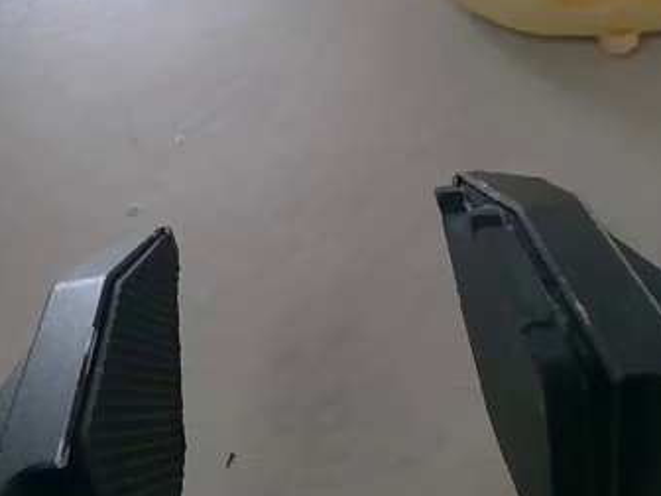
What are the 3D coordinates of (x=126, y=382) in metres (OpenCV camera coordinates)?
(-0.020, 0.013, 0.075)

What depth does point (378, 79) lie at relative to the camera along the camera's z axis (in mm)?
199

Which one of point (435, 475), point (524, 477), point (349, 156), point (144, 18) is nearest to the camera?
point (524, 477)

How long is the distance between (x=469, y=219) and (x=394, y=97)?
0.361 ft

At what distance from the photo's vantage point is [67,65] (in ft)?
0.808

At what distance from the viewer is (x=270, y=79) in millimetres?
212

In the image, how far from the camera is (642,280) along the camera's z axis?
7.2 centimetres

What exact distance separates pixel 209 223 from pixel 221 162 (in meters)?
0.021

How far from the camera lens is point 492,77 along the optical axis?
185 millimetres

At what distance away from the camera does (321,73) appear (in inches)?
8.16

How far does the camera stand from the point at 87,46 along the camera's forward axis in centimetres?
25.1

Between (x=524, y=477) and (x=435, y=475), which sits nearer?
(x=524, y=477)

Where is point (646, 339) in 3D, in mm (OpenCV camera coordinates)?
(25, 7, 68)

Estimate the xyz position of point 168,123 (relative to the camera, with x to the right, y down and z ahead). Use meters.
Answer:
(-0.045, -0.035, 0.211)

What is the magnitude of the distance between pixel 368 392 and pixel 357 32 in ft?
0.371

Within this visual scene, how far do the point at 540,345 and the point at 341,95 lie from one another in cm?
13.9

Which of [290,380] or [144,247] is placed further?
[290,380]

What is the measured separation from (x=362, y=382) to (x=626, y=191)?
6.2cm

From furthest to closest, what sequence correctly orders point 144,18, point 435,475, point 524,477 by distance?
point 144,18 → point 435,475 → point 524,477

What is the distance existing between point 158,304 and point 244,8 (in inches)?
6.73

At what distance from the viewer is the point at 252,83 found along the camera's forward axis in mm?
213

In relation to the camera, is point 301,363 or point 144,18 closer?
point 301,363

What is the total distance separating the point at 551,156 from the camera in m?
0.165
